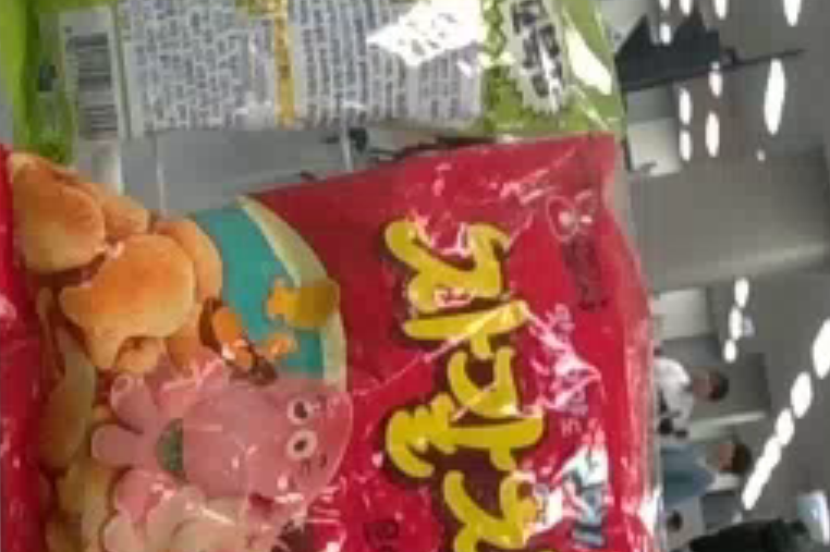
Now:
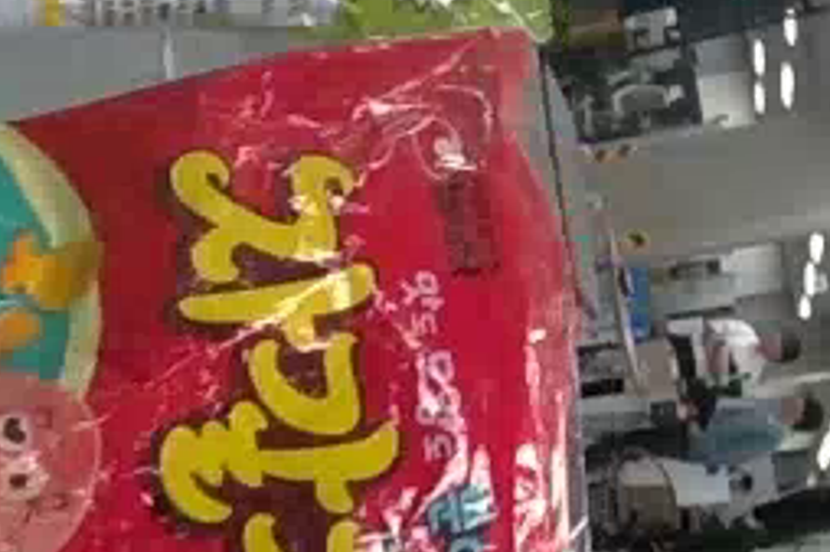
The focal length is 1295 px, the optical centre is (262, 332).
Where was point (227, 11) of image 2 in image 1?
[406, 117]
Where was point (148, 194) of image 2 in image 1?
[369, 249]
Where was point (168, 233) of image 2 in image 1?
[387, 277]
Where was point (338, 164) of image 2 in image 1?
[497, 229]
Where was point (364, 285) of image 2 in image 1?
[521, 314]
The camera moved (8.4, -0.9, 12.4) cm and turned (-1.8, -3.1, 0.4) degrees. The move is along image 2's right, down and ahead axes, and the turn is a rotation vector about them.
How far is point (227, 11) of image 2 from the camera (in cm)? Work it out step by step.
Same point in image 1: (406, 117)
Lens distortion: small
With the camera's turn undone = (406, 117) rotated by (1.8, 3.1, -0.4) degrees = (477, 72)
Shift in x = 477 - 227 = 250 px
Pixels from centre = 477 - 262 = 215 px
Depth = (focal length * move right - pixels from centre * move ahead) / shift = (1295 * 8.4 - 215 * 12.4) / 250 = (10878 - 2666) / 250 = 8212 / 250 = 32.8 cm
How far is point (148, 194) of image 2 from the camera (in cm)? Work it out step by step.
Same point in image 1: (369, 249)
Lens distortion: small
With the camera's turn undone = (369, 249) rotated by (1.8, 3.1, -0.4) degrees = (440, 206)
Shift in x = 440 - 148 = 292 px
Pixels from centre = 440 - 262 = 178 px
Depth = (focal length * move right - pixels from centre * move ahead) / shift = (1295 * 8.4 - 178 * 12.4) / 292 = (10878 - 2207.2) / 292 = 8670.8 / 292 = 29.7 cm
